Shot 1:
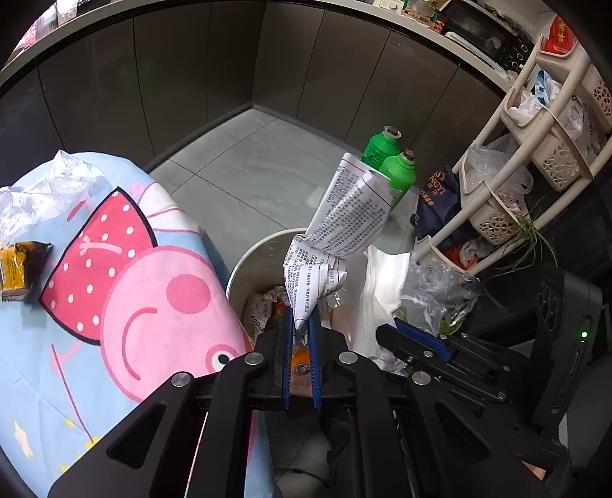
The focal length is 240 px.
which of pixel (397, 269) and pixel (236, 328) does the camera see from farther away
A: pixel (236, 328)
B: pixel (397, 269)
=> B: pixel (397, 269)
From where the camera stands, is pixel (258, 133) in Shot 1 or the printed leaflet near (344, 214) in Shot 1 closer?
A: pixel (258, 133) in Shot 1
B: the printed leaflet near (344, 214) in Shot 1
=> B: the printed leaflet near (344, 214) in Shot 1
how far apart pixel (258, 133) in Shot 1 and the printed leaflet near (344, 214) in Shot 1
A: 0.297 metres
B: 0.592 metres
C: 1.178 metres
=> C: 1.178 metres
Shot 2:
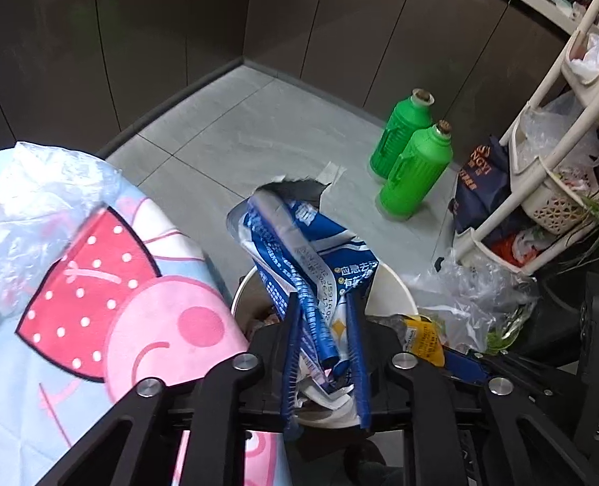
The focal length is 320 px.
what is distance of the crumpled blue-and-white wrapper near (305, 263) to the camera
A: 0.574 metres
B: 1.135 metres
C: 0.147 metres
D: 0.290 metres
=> C: 0.147 metres
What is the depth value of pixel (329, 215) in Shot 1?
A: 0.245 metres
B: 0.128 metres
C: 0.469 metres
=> B: 0.128 metres
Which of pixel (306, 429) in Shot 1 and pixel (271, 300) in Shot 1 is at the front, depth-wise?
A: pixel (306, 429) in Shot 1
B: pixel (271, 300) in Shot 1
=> B: pixel (271, 300) in Shot 1
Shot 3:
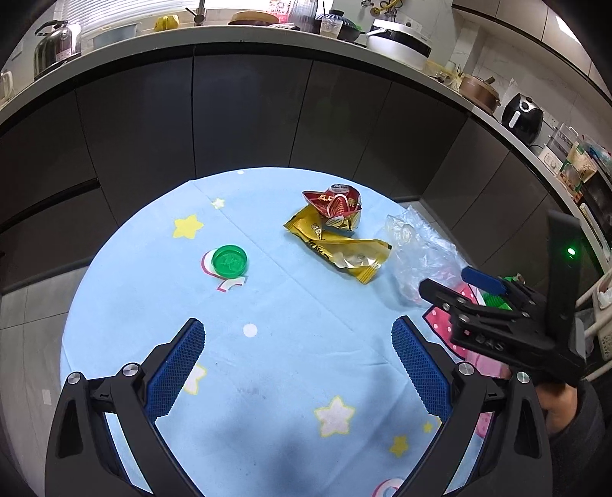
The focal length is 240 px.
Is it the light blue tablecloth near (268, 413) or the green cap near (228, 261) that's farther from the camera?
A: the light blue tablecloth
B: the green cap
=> B: the green cap
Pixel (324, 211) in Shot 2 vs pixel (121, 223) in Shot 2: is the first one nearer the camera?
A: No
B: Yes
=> A: No
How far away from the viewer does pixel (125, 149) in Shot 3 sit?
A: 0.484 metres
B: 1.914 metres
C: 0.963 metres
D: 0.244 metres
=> A: 0.484 metres
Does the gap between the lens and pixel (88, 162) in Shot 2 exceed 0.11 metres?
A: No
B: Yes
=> B: Yes
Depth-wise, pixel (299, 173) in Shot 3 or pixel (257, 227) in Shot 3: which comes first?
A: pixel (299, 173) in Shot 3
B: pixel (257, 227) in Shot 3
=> B: pixel (257, 227) in Shot 3
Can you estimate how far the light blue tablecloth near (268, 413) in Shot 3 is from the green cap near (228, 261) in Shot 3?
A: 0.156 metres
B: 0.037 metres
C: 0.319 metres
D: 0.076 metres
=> A: 0.156 metres
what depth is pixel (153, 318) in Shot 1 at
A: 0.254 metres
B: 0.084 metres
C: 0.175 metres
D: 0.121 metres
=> D: 0.121 metres
